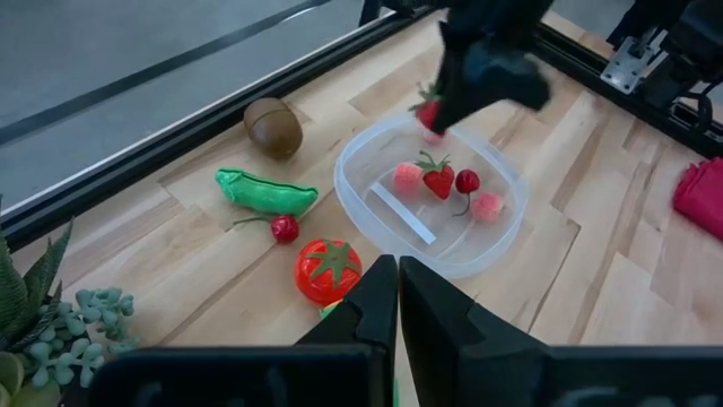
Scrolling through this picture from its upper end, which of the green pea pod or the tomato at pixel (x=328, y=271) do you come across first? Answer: the green pea pod
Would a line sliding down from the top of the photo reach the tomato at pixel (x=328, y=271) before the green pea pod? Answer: no
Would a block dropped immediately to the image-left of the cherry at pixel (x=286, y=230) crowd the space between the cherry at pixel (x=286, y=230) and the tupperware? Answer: no
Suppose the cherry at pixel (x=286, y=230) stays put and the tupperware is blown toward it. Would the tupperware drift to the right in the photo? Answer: no
